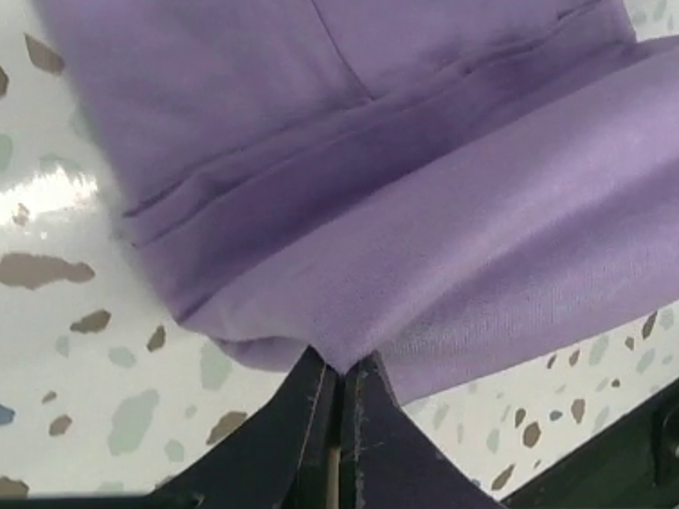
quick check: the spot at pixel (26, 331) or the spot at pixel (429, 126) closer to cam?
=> The spot at pixel (26, 331)
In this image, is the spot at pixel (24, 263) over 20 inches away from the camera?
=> No
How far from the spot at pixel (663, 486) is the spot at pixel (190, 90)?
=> About 18.2 inches
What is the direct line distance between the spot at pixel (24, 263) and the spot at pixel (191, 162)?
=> About 2.5 inches
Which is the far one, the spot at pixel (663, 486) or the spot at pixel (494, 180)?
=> The spot at pixel (663, 486)
